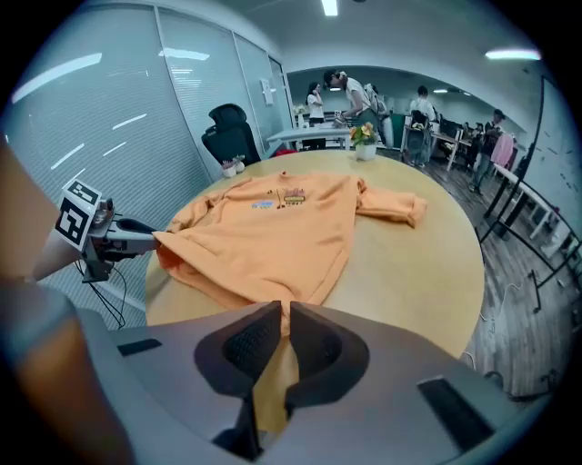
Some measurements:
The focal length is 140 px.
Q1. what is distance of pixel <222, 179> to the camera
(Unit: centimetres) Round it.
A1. It's 66 cm away.

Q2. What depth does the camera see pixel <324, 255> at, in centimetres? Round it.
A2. Looks like 20 cm.

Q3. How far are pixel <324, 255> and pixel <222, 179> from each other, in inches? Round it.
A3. ~27 in

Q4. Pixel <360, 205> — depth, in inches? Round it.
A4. It's roughly 10 in from the lens.

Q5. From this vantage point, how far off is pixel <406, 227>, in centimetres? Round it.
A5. I'd estimate 22 cm.

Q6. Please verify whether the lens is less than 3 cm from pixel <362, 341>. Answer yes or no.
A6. no

